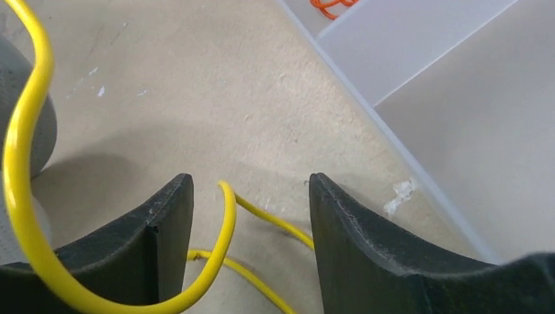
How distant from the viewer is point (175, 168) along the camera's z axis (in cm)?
19.3

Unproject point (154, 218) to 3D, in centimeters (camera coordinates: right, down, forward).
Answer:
(-3.1, 1.5, 9.8)

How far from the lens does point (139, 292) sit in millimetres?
80

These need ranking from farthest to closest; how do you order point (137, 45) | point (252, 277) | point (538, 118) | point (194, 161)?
point (137, 45) → point (194, 161) → point (252, 277) → point (538, 118)

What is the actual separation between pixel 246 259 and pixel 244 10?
125 mm

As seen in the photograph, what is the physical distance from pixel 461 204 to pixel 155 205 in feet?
0.312

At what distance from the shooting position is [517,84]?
0.438 ft

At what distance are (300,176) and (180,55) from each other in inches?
4.14

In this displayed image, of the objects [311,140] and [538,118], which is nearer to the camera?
[538,118]

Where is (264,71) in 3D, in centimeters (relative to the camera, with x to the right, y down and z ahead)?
(-0.6, -4.0, 18.6)

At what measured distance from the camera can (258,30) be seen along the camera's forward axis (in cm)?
19.5

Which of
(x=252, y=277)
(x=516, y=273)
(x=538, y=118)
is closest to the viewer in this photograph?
(x=516, y=273)

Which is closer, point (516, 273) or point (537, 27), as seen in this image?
point (516, 273)

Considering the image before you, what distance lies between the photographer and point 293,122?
170 millimetres

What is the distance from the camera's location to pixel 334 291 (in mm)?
109

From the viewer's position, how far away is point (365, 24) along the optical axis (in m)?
0.111

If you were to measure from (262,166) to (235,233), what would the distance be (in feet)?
0.099

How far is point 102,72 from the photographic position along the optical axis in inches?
9.67

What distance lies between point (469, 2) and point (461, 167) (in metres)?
0.053

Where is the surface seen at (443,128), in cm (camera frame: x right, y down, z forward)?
(5.7, -1.0, 14.0)

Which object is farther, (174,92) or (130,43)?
(130,43)

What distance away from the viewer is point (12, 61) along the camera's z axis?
165 millimetres

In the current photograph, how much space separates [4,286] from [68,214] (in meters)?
0.199
